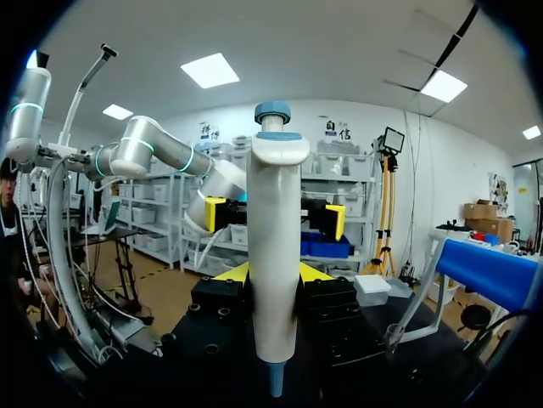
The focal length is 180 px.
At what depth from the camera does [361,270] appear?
2023mm

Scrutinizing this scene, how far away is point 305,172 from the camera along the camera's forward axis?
183.8 centimetres

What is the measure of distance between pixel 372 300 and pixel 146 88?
3.344 meters

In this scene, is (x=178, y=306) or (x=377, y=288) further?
(x=178, y=306)

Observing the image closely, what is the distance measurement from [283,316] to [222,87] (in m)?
2.756

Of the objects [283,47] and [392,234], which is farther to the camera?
[392,234]

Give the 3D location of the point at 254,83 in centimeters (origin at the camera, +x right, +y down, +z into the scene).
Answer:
(-27.9, -157.8, 208.4)

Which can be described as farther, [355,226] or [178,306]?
[355,226]

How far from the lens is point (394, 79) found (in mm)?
1469

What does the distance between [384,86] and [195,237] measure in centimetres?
317.3

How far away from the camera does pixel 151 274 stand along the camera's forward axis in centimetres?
182.3

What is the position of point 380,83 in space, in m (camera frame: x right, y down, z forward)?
(1.356, -1.481, 1.654)

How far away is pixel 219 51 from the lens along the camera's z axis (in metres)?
1.394

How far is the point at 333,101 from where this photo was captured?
2.305m

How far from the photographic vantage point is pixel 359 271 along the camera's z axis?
2039 millimetres

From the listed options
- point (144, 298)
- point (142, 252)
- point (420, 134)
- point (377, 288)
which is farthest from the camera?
point (142, 252)

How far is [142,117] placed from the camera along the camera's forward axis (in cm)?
38.5

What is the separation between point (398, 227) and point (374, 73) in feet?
6.726

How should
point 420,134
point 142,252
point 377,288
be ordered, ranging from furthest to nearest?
1. point 142,252
2. point 420,134
3. point 377,288

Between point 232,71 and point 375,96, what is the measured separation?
1.981 meters

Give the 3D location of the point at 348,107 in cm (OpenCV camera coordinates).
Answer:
(108.6, -135.7, 225.9)

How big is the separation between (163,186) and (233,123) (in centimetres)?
144.8

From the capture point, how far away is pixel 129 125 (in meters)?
0.367
